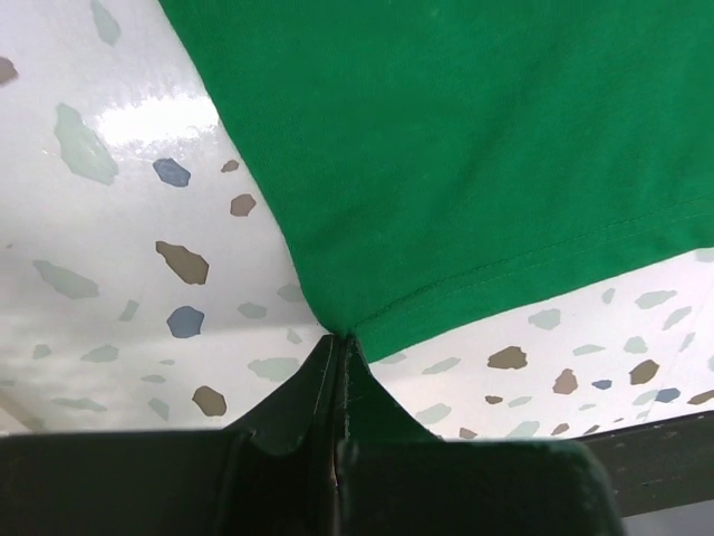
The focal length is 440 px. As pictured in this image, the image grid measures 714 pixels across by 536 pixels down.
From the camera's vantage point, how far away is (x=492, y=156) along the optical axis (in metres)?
0.132

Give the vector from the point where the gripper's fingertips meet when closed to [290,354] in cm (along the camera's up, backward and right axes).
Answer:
(-0.8, -2.1, -2.0)

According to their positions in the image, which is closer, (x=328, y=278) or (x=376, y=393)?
(x=376, y=393)

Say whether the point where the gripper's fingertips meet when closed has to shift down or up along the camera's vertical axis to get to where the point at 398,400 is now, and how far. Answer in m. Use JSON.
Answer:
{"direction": "down", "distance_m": 0.034}

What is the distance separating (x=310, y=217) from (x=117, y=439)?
0.104 m

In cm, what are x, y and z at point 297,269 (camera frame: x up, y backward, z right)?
(0.1, -14.4, -2.2)

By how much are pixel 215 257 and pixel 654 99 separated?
141 millimetres

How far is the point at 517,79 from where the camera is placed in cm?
11.9

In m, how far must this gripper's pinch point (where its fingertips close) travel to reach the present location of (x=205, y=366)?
0.058

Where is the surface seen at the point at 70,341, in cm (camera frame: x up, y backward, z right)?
(-2.4, -15.0, -10.3)

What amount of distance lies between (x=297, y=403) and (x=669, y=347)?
19.5 centimetres

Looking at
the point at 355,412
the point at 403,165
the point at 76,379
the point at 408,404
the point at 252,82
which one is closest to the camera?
the point at 355,412

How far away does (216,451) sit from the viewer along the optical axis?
0.107 ft

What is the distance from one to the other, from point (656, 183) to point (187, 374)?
0.598 ft

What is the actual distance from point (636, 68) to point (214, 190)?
124 mm

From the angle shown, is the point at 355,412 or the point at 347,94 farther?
the point at 347,94

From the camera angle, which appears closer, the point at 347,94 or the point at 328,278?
the point at 347,94

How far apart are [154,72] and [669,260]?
186mm

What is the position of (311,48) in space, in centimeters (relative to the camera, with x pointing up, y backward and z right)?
(5.4, -10.5, -1.3)

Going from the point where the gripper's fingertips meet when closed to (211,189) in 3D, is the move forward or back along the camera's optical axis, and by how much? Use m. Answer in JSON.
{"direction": "back", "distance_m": 0.024}

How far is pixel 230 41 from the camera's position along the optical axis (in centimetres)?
10.2

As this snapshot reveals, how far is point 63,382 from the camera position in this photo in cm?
16.2

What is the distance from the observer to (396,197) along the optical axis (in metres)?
0.135

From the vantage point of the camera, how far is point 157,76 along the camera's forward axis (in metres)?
0.105

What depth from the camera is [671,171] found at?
142 mm

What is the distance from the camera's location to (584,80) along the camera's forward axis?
12.2 cm

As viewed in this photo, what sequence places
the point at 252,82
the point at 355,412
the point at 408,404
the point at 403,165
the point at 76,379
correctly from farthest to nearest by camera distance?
the point at 408,404, the point at 76,379, the point at 403,165, the point at 252,82, the point at 355,412
